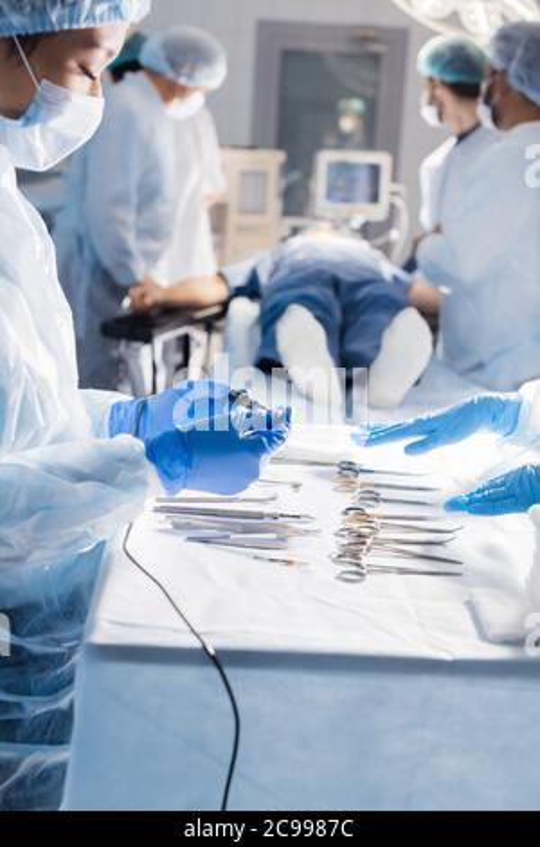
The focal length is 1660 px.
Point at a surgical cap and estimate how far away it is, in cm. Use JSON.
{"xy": [186, 58], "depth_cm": 411.2}
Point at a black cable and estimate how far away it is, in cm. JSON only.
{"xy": [202, 642], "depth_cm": 199.2}
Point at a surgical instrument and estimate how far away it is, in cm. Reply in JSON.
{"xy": [229, 514], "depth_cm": 229.7}
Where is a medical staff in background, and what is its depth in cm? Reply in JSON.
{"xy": [141, 190], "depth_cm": 411.4}
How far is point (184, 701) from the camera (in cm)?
198.9
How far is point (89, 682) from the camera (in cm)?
198.5
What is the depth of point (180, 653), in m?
1.982
